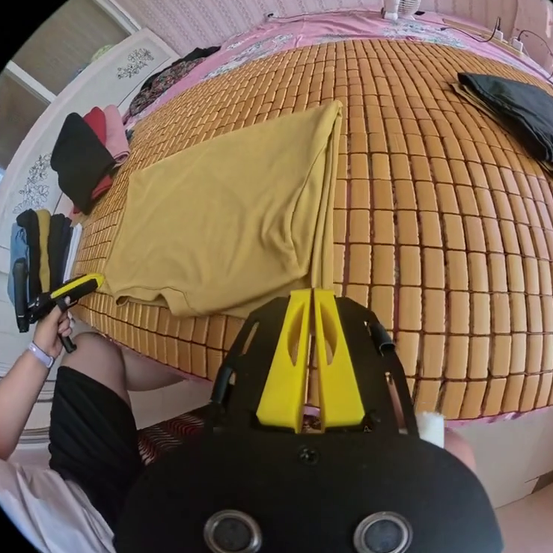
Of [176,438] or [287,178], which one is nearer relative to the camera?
[287,178]

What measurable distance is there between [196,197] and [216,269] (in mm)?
128

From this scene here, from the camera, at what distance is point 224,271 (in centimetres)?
22.8

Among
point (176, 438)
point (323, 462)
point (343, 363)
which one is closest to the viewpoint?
point (323, 462)

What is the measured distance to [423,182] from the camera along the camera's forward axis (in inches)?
6.68

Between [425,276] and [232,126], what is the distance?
1.301 feet

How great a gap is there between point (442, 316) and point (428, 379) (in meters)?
0.054

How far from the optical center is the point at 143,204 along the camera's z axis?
0.348 meters

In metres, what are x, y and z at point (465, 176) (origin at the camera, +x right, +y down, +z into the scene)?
(0.196, -0.114, 0.151)

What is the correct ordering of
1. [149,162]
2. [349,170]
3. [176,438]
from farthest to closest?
[149,162], [176,438], [349,170]

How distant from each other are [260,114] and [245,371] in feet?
1.314

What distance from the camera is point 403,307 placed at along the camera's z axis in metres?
0.152

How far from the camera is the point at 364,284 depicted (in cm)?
17.1

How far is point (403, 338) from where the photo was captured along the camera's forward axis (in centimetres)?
14.5

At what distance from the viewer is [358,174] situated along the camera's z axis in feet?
0.657

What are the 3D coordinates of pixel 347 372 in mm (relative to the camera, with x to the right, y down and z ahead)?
(24, 34, 66)

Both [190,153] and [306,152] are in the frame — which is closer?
[306,152]

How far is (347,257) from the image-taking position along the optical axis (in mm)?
184

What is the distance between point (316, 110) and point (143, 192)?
1.132 ft

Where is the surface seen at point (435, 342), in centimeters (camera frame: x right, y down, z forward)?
(12.9, 5.3, 13.3)

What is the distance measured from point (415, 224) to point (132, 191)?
0.510 meters

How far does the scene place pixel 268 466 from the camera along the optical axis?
0.128ft
